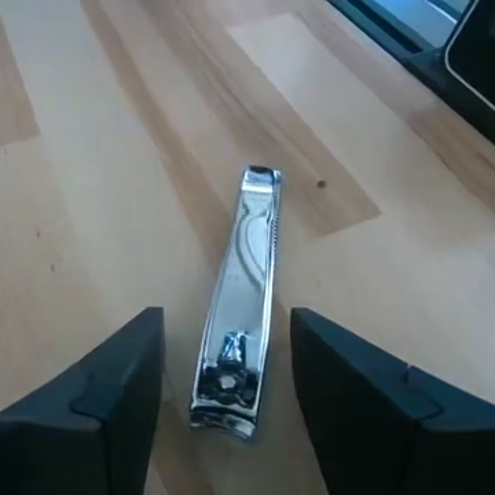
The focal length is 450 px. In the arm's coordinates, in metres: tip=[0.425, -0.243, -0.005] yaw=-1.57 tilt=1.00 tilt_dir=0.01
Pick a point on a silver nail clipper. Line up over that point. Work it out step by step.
Silver nail clipper: pixel (227, 385)
Where the gripper would land: (233, 329)
Gap right in the image ~ -0.003 m
Gap up in the image ~ -0.016 m
Image right, in the arm's axes = (cos(yaw), sin(yaw)) = (cos(-1.57), sin(-1.57)) = (0.001, -1.000)
Image up, in the arm's axes = (-sin(yaw), cos(yaw)) = (1.000, 0.001)
Move = gap right * image right + gap up * image up = -0.003 * (0.001, -1.000) + (-0.016) * (1.000, 0.001) = (-0.016, 0.003) m
Goal = tip + move = (0.425, -0.243) + (-0.016, 0.003) = (0.409, -0.240) m
Distance to move = sqrt((-0.016)**2 + 0.003**2) = 0.016 m
Lined up already (within 0.02 m)? 0.016 < 0.02, so yes
